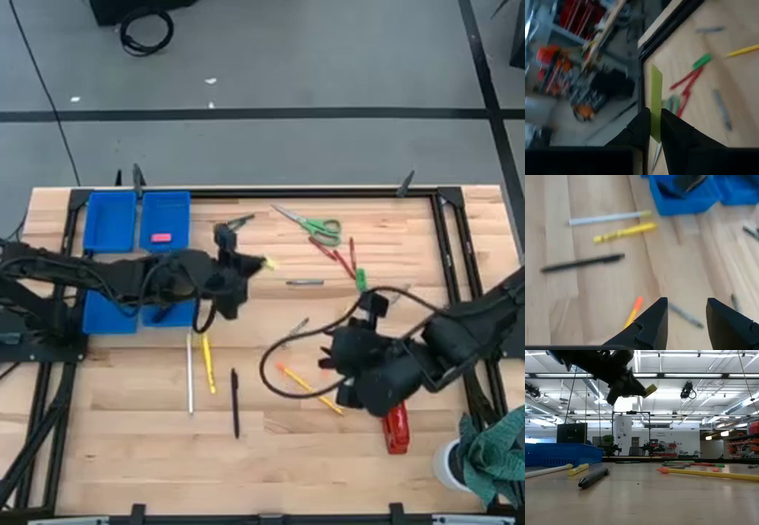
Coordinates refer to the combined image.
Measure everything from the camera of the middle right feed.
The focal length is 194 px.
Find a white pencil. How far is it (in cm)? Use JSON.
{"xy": [610, 219], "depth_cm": 40.9}
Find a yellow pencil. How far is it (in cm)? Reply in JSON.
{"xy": [625, 232], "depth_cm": 39.9}
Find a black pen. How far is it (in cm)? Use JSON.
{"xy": [583, 263], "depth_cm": 35.2}
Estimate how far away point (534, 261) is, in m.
0.336
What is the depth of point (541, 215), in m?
0.376
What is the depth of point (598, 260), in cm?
36.1
